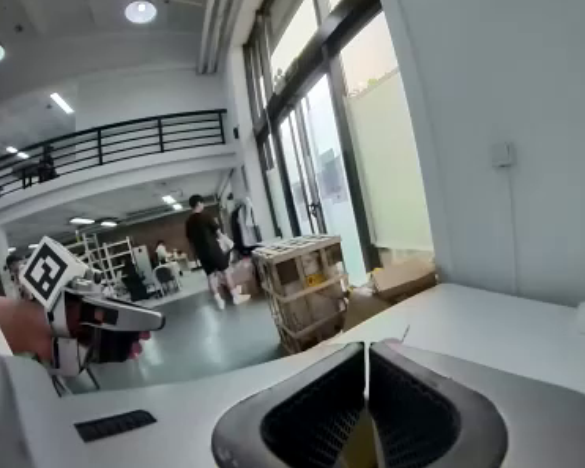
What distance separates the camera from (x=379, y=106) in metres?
1.46

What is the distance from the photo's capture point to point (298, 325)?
5.536ft

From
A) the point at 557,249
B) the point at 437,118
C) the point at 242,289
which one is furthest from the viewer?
the point at 242,289

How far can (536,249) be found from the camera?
0.52 metres

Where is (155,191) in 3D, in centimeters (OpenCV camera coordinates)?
(-314.0, -92.0, 537.6)

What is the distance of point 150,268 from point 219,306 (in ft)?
8.53

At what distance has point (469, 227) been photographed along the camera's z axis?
0.76m

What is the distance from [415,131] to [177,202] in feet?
18.29

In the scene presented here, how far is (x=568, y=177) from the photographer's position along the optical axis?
379mm

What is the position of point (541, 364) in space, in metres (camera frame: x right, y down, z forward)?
(0.492, 0.293, 0.285)

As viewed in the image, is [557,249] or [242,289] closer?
[557,249]

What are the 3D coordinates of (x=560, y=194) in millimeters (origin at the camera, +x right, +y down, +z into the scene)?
(775, -118, 412)

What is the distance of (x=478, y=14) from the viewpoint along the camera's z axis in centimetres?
47.4

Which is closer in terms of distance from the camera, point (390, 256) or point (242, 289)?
point (390, 256)

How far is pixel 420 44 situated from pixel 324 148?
150.6 centimetres

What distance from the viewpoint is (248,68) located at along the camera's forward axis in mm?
4190

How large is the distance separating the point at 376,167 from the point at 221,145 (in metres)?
4.24

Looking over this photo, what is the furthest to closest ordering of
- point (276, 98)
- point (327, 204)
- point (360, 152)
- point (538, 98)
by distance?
point (276, 98), point (327, 204), point (360, 152), point (538, 98)

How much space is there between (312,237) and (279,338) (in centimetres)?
104.4

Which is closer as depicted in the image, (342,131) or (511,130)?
(511,130)

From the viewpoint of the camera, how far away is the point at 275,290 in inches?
68.26

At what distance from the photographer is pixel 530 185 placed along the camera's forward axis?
500 millimetres

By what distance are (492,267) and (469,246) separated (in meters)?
0.13
